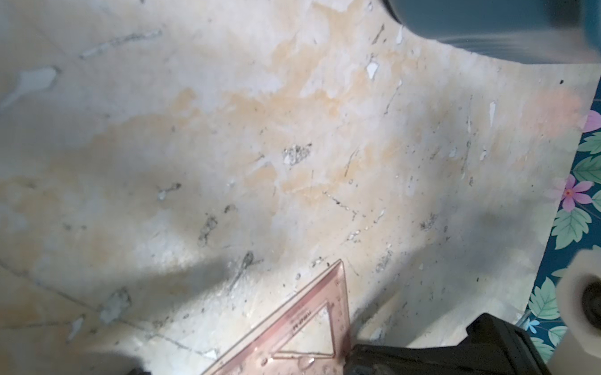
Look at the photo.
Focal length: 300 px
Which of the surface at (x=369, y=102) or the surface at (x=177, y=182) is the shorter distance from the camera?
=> the surface at (x=177, y=182)
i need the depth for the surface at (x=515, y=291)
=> 0.466m
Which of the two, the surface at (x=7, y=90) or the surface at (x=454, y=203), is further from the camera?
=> the surface at (x=454, y=203)
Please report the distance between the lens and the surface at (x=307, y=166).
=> 0.119m
